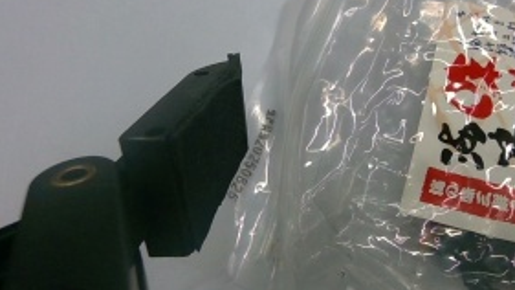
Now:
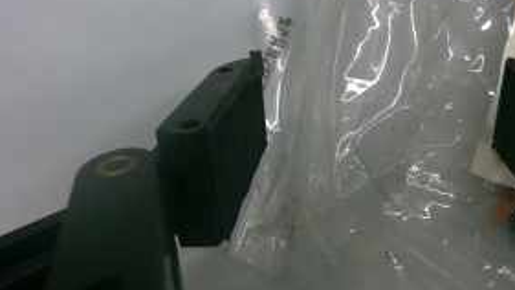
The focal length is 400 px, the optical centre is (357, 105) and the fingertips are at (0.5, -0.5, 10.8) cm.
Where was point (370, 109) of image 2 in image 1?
[323, 170]
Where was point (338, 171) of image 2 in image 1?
[302, 215]
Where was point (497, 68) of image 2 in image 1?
[412, 136]
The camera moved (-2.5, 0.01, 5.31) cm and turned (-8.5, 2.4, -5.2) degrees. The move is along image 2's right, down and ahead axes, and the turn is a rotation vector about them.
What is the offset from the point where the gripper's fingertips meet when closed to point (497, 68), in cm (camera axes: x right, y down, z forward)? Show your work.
Same point in image 1: (412, 136)
Lens distortion: small
Without the rotation = (412, 136) rotated by (8.5, -2.4, 5.2) degrees = (395, 81)
Shift in x = 395 - 497 = -102 px
Pixels from centre = 395 - 357 = 38 px
Depth = (focal length * move right - pixels from centre * move ahead) / shift = (400 * (-2.5) - 38 * 5.31) / (-102) = (-1000 - 201.78) / (-102) = -1201.78 / (-102) = 11.8 cm
Right of the camera = (x - centre x) * depth / focal length = (497 - 357) * 11.8 / 400 = 4.1 cm
Down from the camera = (y - centre y) * depth / focal length = (68 - 105) * 11.8 / 400 = -1.1 cm
From the fingertips = (right, down, depth) - fingertips = (4.1, -1.1, 11.8) - (0.5, -0.5, 10.8) = (3.6, -0.6, 1.0) cm
Between the fingers? maybe
